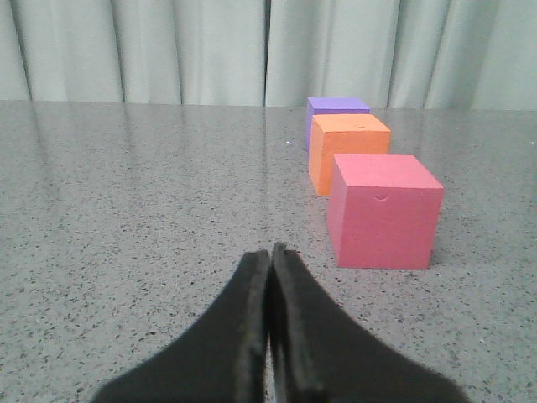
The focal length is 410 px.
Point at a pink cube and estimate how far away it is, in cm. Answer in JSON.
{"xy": [384, 203], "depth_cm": 25.3}
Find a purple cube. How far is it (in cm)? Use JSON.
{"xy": [317, 105], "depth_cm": 45.6}
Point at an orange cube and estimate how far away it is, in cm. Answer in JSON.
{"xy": [349, 133], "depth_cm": 35.4}
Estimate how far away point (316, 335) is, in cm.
7.4
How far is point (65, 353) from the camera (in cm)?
20.3
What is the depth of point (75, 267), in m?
0.268
